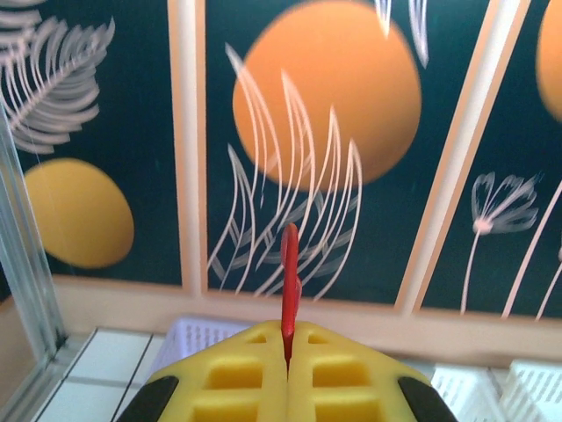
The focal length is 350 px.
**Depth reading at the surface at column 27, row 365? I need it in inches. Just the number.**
22.3

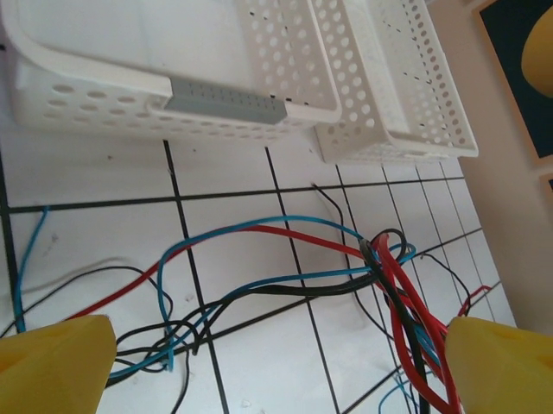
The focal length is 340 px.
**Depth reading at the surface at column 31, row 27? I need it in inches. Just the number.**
8.3

